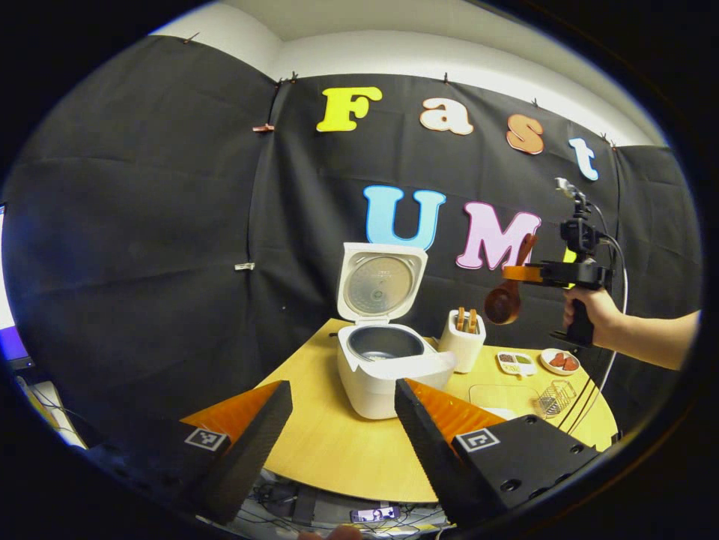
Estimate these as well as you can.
Please give distance of the surface at <415, 114> from the surface at <344, 189>. Use a full sentence.
Answer: The distance separating the surface at <415, 114> and the surface at <344, 189> is roughly 20.8 inches.
Which is closer to where the photo was taken from, the wooden spoon seen at <504, 303> or the white rice cooker seen at <377, 375>? Use a full sentence.
Answer: In the depth comparison of the wooden spoon seen at <504, 303> and the white rice cooker seen at <377, 375>, the closer one is the wooden spoon.
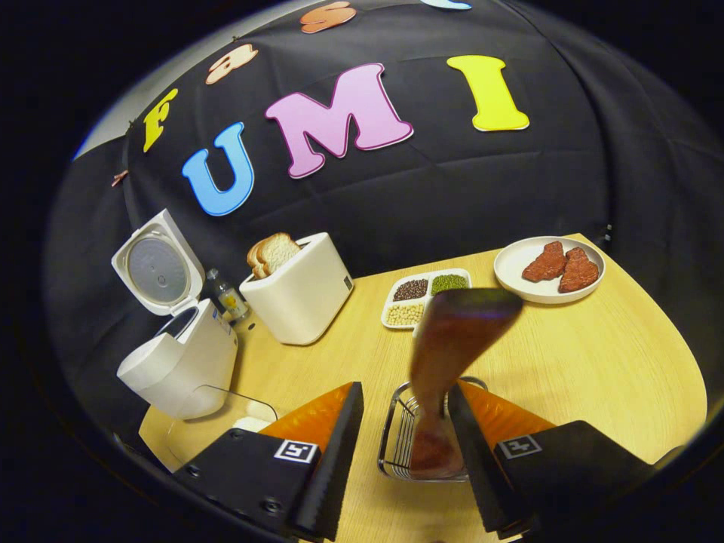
Please give distance of the wooden counter seen at <582, 362> from the surface at <428, 271>. Use a full sentence.
Answer: The distance separating the wooden counter seen at <582, 362> and the surface at <428, 271> is roughly 14.5 inches.
Which is closer to where the photo was taken from, the plate seen at <517, 260> or the wooden counter seen at <582, 362>? Use a full sentence.
Answer: In the depth comparison of the plate seen at <517, 260> and the wooden counter seen at <582, 362>, the closer one is the wooden counter.
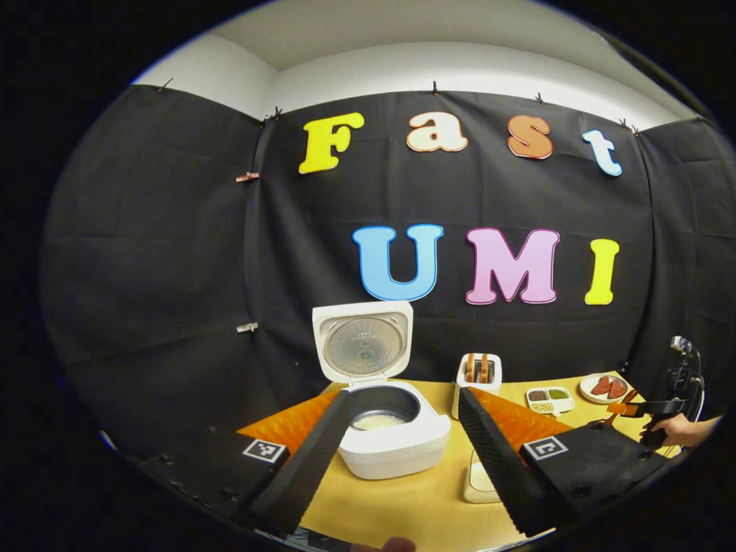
Please give distance of the surface at <468, 379> from the rice cooker seen at <386, 428>. Use a full sentence.
Answer: The distance separating the surface at <468, 379> and the rice cooker seen at <386, 428> is roughly 12.2 inches.
Which is closer to where the photo was taken from, the surface at <271, 308> or the rice cooker seen at <386, 428>? Use a full sentence.
Answer: In the depth comparison of the surface at <271, 308> and the rice cooker seen at <386, 428>, the closer one is the rice cooker seen at <386, 428>.
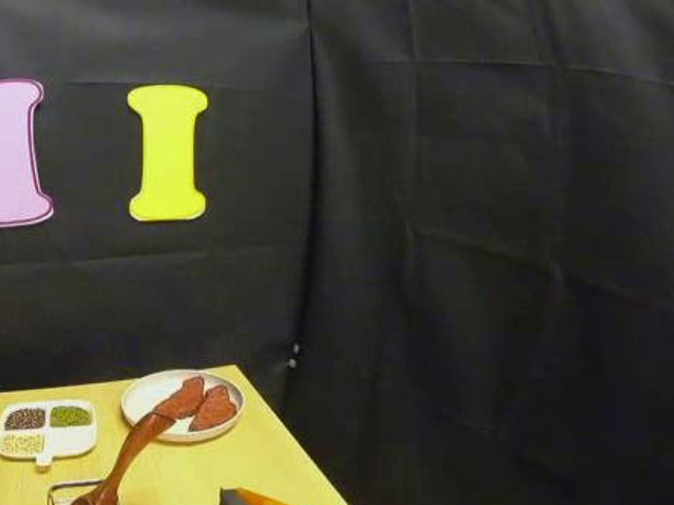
Please give distance of the surface at <152, 379> from the surface at <390, 425>. Use a full sentence.
Answer: The distance separating the surface at <152, 379> and the surface at <390, 425> is roughly 21.4 inches.
Which is closer to where the photo was taken from, the brown wooden spoon seen at <119, 472> or the surface at <152, 379>? Use a full sentence.
Answer: In the depth comparison of the brown wooden spoon seen at <119, 472> and the surface at <152, 379>, the closer one is the brown wooden spoon seen at <119, 472>.
